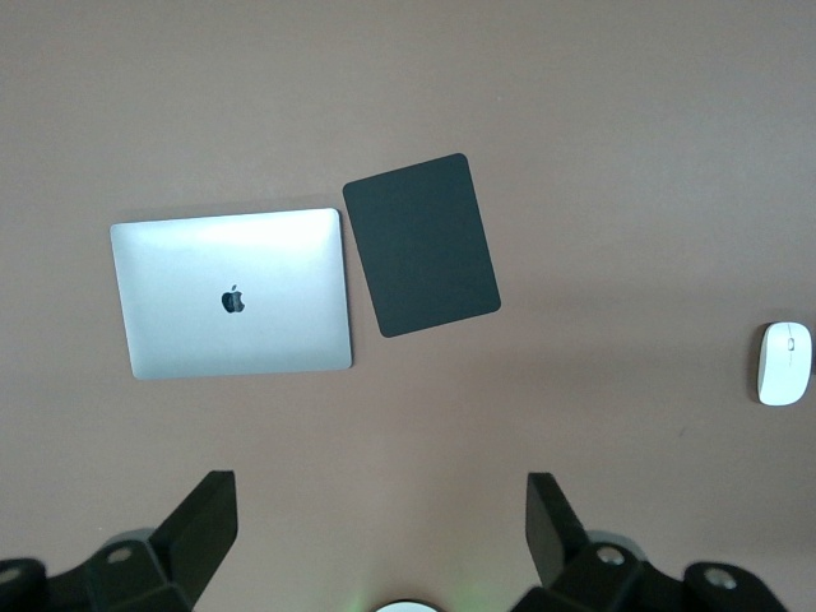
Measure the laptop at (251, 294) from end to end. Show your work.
True span ≈ 30.4 cm
Edge pixels: (121, 304), (345, 288)
Span in the image = √((345 − 121)² + (304 − 288)²) = 225 px
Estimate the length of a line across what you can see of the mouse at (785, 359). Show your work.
True span ≈ 11.0 cm
Edge pixels: (781, 405), (789, 323)
Span in the image = √((789 − 781)² + (405 − 323)²) = 82 px
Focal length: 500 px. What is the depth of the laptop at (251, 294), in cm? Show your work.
Depth = focal length × true span ÷ span in the image = 500 × 30.4 ÷ 225 = 67.6 cm
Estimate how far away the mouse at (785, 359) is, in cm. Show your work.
Depth = focal length × true span ÷ span in the image = 500 × 11.0 ÷ 82 = 67.1 cm
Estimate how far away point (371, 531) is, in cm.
70.6
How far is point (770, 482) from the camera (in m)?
0.681
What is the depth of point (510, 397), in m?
0.671
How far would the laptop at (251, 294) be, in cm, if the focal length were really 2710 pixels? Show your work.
Depth = focal length × true span ÷ span in the image = 2710 × 30.4 ÷ 225 = 366.2 cm
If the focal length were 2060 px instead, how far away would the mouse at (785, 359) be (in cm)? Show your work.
Depth = focal length × true span ÷ span in the image = 2060 × 11.0 ÷ 82 = 276.3 cm
